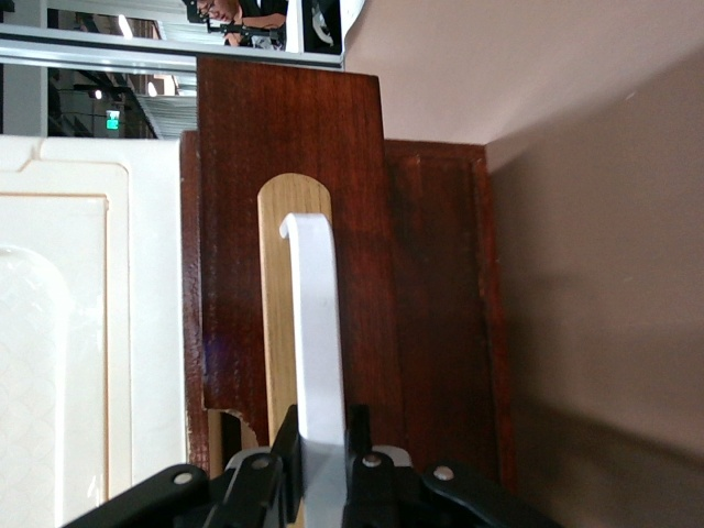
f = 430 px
Query: Between the white bar handle near (316, 318) and the spot at (243, 120), which is at greater depth?
Result: The spot at (243, 120) is the farther one.
